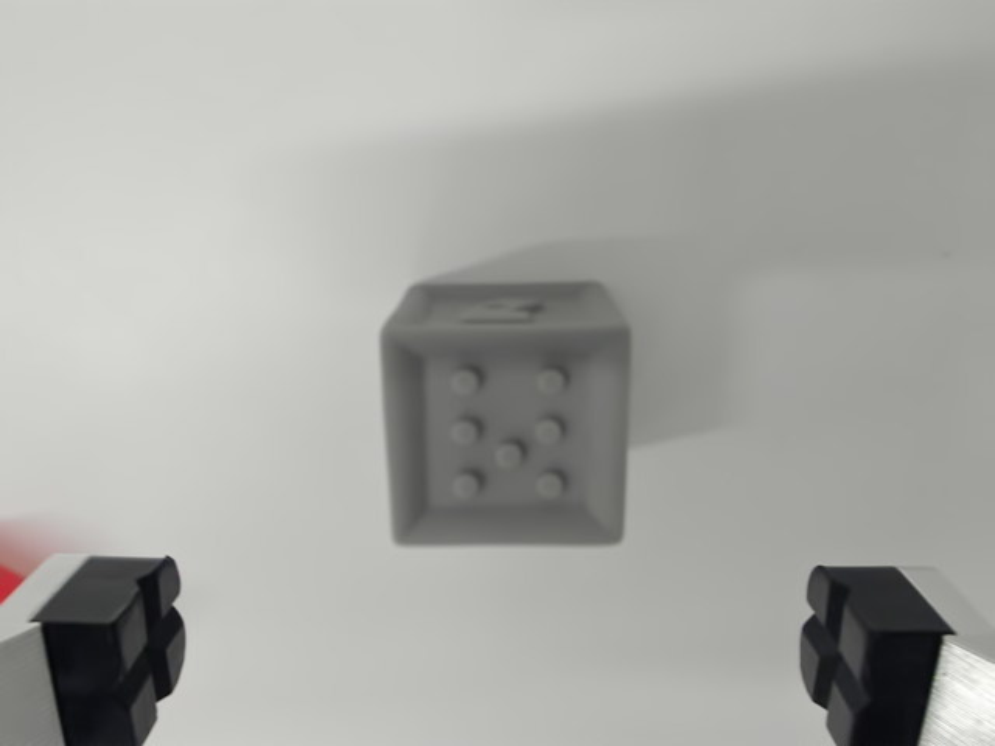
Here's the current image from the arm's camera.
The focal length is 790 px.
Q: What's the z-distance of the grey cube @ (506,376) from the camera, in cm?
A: 17.7
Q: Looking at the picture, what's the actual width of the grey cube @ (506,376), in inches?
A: 2.1
